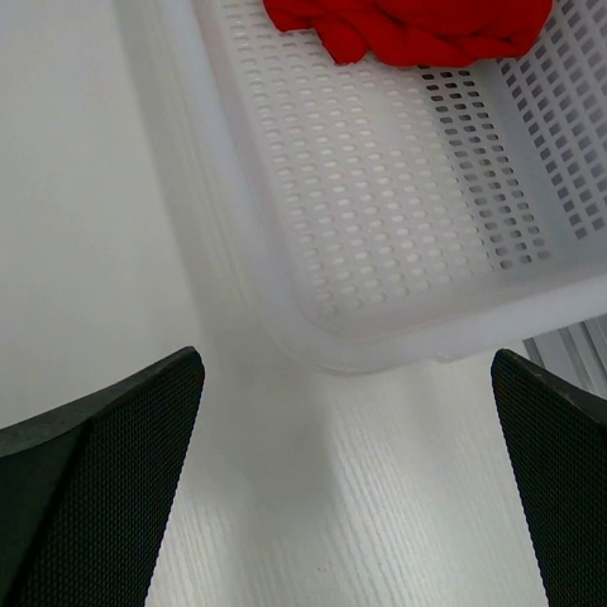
How far does the hand need to go straight ahead to be even with the basket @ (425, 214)? I need it in m. approx. 0.172 m
am i left of the cloth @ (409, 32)
Write 1 for yes and 0 for no. 1
Quick one: lateral offset from the jaws to the basket? I need it in m. right 0.049 m
How far forward must the end effector still travel before its fingertips draw level with the cloth? I need it in m. approx. 0.270 m
